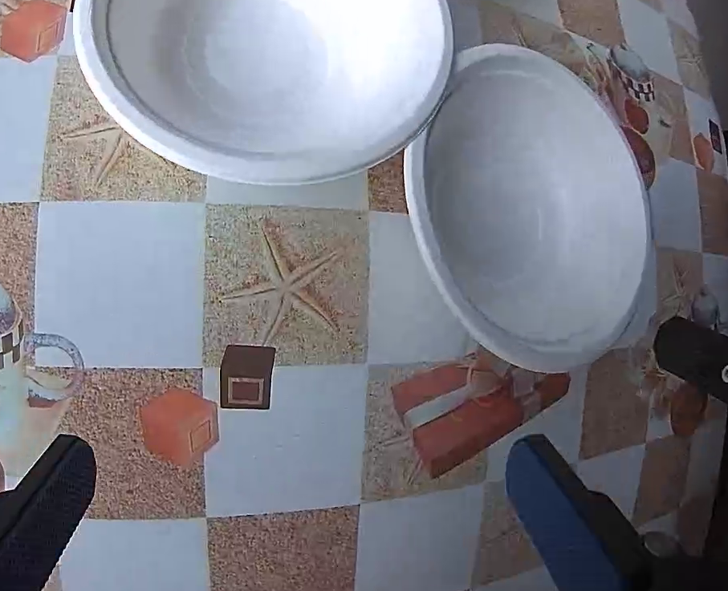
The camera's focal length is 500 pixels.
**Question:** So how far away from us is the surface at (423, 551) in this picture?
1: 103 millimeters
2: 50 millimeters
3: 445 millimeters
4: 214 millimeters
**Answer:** 4

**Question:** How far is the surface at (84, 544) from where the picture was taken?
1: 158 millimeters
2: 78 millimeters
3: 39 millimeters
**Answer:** 1

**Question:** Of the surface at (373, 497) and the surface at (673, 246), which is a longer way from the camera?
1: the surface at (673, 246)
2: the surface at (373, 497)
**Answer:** 1

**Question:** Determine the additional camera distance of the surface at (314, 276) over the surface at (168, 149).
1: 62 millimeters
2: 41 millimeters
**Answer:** 1

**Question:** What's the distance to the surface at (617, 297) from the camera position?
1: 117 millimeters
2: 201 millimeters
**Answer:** 2

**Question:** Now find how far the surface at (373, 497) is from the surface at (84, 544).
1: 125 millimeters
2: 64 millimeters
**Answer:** 1

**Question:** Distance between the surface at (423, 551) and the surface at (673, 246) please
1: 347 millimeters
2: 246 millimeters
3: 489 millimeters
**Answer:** 2

